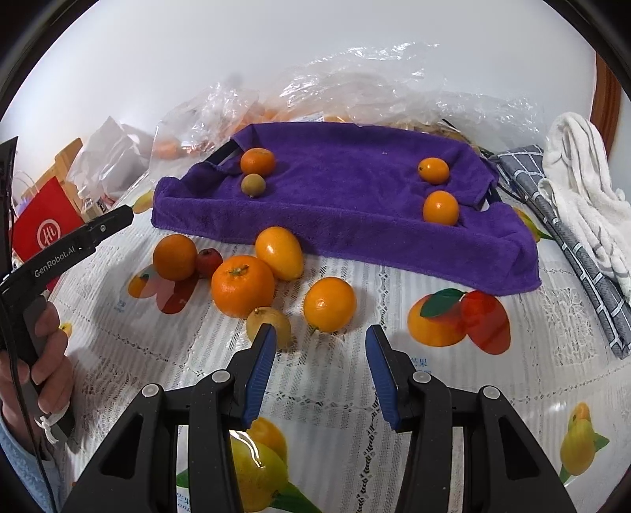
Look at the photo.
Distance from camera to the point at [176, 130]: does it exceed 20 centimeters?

yes

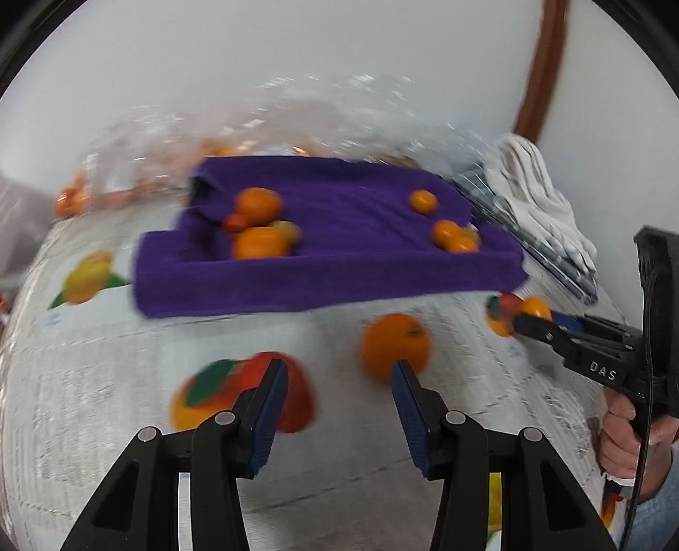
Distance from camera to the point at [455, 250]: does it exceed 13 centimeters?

yes

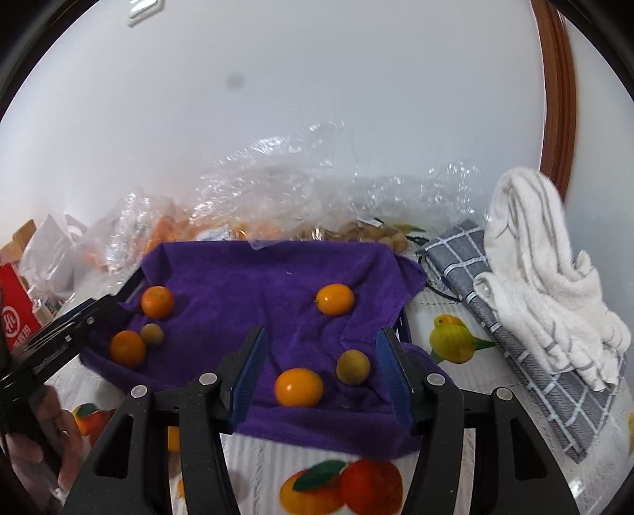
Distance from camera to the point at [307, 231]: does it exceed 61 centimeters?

no

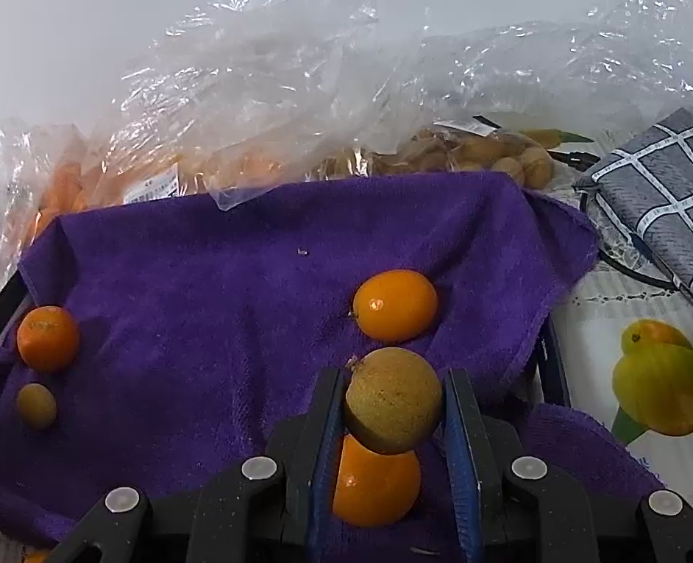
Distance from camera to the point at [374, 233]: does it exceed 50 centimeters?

no

